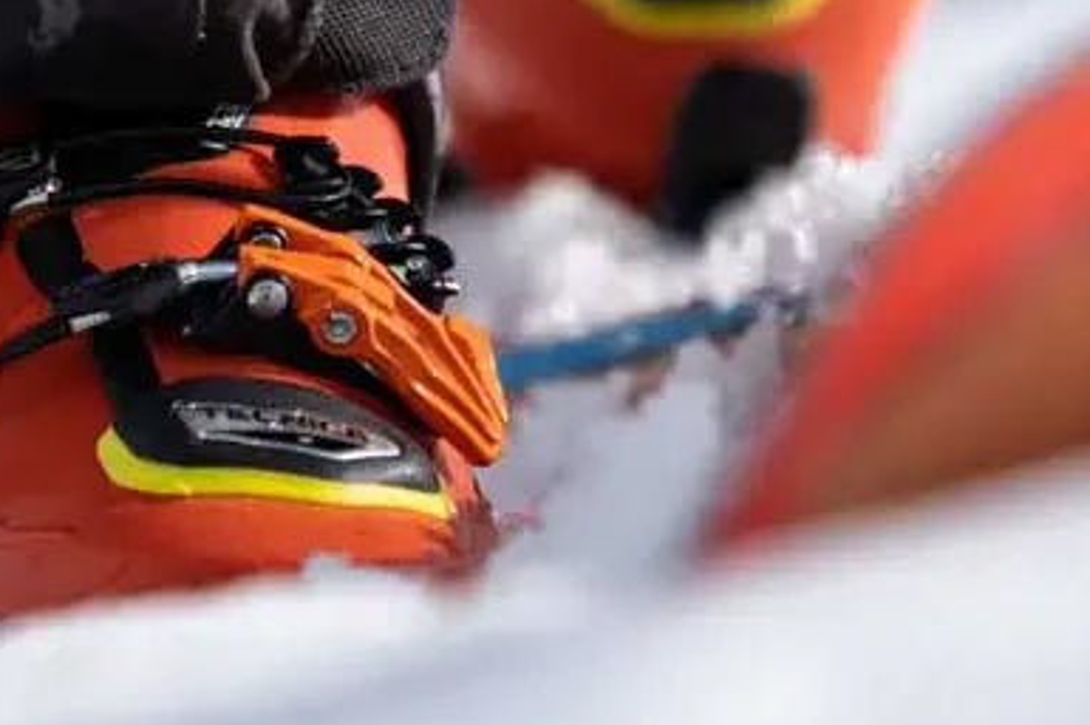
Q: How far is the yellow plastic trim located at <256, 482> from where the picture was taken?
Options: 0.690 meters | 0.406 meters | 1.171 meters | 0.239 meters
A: 0.690 meters
